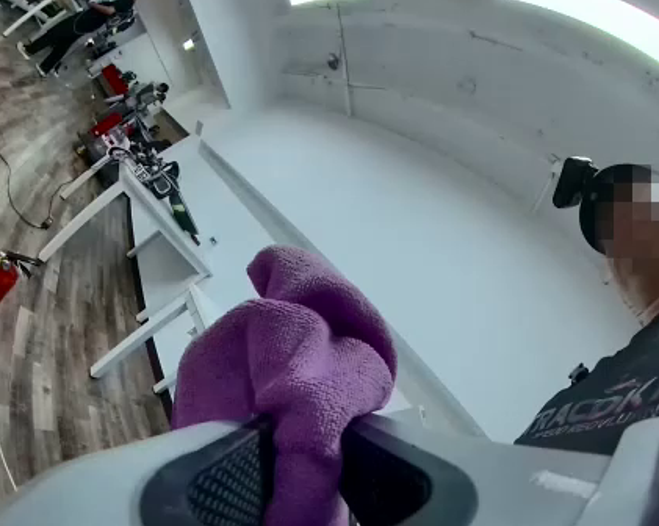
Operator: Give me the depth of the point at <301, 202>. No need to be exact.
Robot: Approx. 6 ft
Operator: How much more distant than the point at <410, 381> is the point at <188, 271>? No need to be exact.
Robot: Approx. 2 ft
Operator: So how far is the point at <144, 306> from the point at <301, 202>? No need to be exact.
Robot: Approx. 5 ft
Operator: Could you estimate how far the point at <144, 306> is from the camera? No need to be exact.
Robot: Approx. 5 ft
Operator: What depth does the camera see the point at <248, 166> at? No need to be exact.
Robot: Approx. 8 ft
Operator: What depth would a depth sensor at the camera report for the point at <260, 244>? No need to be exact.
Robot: Approx. 6 ft
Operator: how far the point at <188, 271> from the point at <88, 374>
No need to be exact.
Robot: Approx. 4 ft
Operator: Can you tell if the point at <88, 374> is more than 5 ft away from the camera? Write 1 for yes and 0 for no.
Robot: 0
